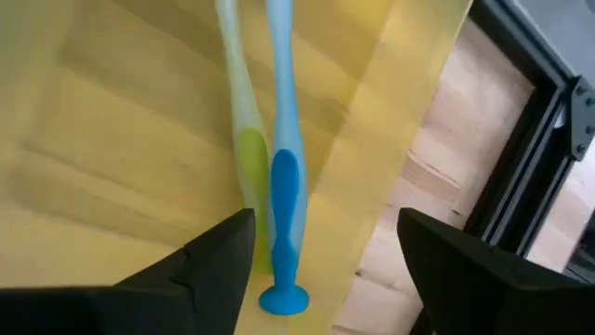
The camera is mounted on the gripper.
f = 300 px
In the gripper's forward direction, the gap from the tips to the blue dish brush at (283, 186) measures 5.8 cm.
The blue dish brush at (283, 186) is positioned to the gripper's left.
